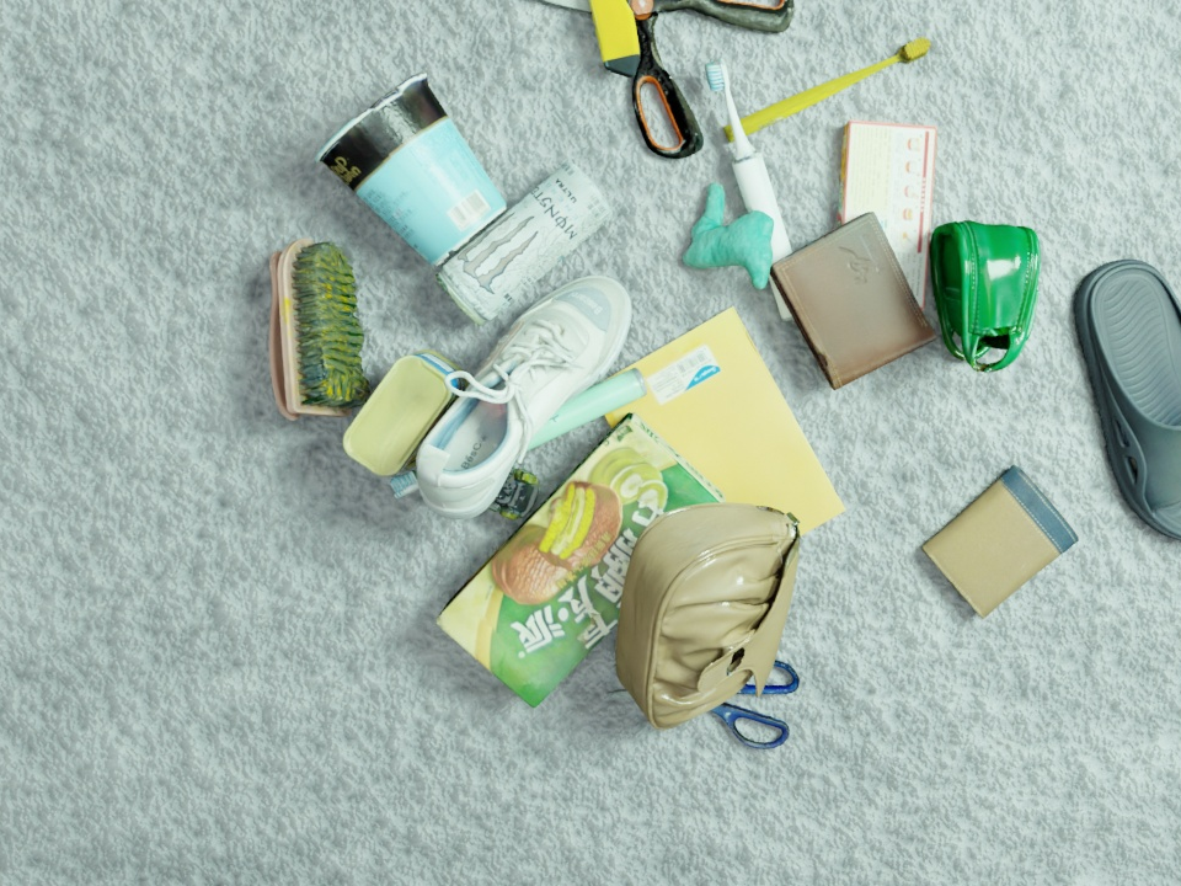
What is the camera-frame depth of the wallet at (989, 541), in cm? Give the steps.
Opposite edges: (950, 583), (1047, 498)
True size across the line of sight ≈ 11.5 cm
Size in pixels = √((1047 - 950)² + (583 - 498)²) = 129 px
Focal length ≈ 1130 px
Distance from the camera = focal length · true size / size in pixels = 1130 · 11.5 / 129 = 100.7 cm
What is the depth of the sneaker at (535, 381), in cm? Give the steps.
Opposite edges: (617, 280), (424, 503)
True size across the line of sight ≈ 23.1 cm
Size in pixels = √((617 - 424)² + (503 - 280)²) = 295 px
Distance from the camera = focal length · true size / size in pixels = 1130 · 23.1 / 295 = 88.5 cm
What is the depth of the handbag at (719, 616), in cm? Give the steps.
Opposite edges: (698, 504), (698, 716)
True size across the line of sight ≈ 17.1 cm
Size in pixels = 716 - 504 = 212 px
Distance from the camera = focal length · true size / size in pixels = 1130 · 17.1 / 212 = 91.1 cm
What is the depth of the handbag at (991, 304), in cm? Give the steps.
Opposite edges: (984, 223), (984, 371)
True size across the line of sight ≈ 12.2 cm
Size in pixels = 371 - 223 = 148 px
Distance from the camera = focal length · true size / size in pixels = 1130 · 12.2 / 148 = 93.1 cm
